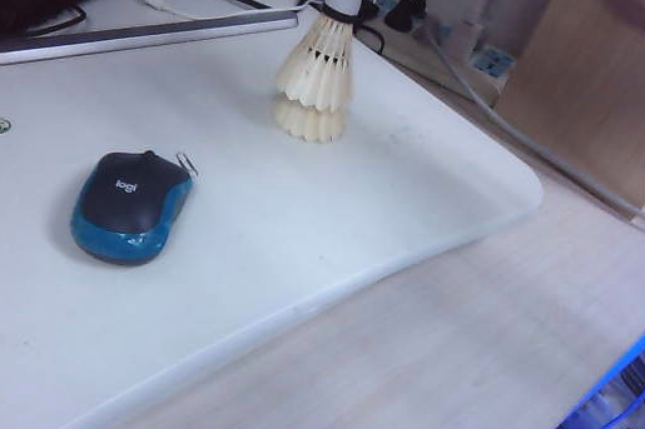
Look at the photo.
Width across the mouse, please.
(A) 40 centimeters
(B) 21 centimeters
(C) 11 centimeters
(D) 5 centimeters
(D)
Give me the depth of the badminton ball near (314, 78).
(A) 75 centimeters
(B) 44 centimeters
(B)
